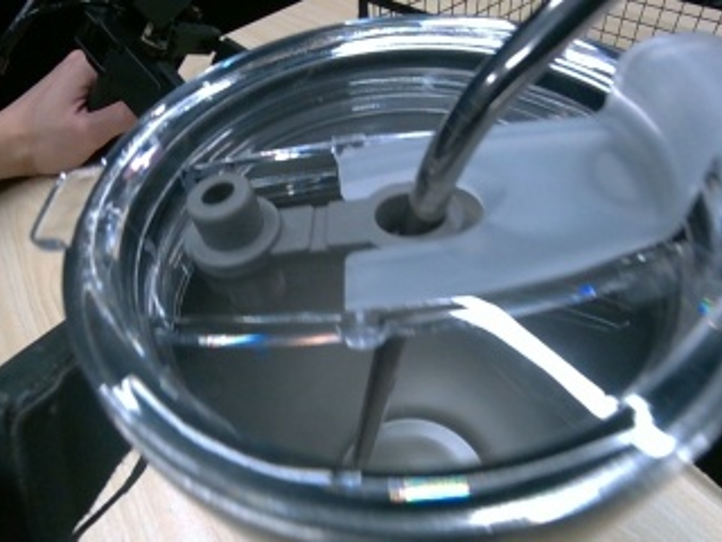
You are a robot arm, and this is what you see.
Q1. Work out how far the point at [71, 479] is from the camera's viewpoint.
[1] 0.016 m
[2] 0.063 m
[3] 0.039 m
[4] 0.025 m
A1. [2]

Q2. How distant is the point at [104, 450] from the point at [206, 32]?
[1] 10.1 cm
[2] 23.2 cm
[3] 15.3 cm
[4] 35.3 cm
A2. [4]

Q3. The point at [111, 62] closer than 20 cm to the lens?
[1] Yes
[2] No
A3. [2]

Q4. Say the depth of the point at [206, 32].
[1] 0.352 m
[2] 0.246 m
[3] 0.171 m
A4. [1]

